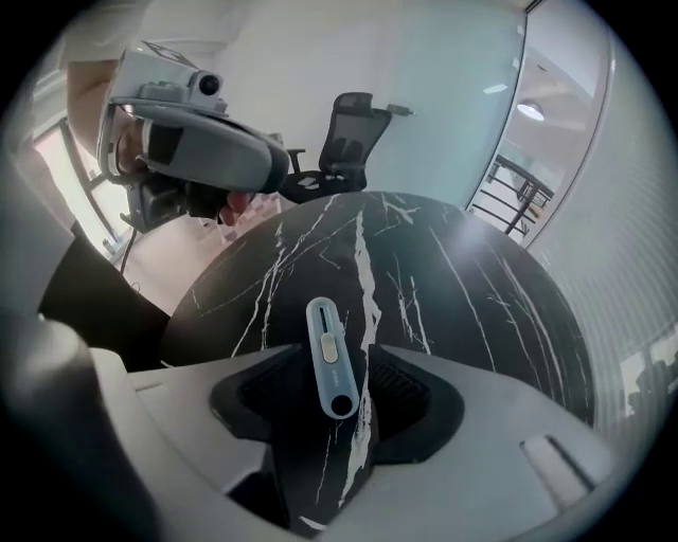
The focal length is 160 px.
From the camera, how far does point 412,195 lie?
38.3 cm

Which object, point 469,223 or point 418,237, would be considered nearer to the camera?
point 418,237

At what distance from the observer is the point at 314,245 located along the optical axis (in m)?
0.227

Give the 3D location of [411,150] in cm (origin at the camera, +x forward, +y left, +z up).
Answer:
(109.5, -60.5, 98.6)

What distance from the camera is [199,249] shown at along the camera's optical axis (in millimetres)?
1052

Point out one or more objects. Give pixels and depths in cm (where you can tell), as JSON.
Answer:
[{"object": "black marble table", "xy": [477, 287], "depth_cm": 19.4}, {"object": "blue utility knife", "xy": [326, 350]}]

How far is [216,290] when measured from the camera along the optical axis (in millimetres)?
165

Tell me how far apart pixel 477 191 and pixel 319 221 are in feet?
5.152

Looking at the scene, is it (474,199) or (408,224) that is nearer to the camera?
(408,224)

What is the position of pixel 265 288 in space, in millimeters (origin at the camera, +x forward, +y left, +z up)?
(173, 85, -23)

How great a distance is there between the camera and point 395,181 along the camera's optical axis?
1.330m

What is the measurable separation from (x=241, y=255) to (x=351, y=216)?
7.68 inches

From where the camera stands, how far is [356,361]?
0.431 feet

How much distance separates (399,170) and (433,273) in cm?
142.6

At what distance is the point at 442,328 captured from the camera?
0.505 feet

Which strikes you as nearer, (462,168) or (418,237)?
(418,237)

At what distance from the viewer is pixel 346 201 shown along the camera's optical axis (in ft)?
1.061

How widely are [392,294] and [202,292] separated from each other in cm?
23.0
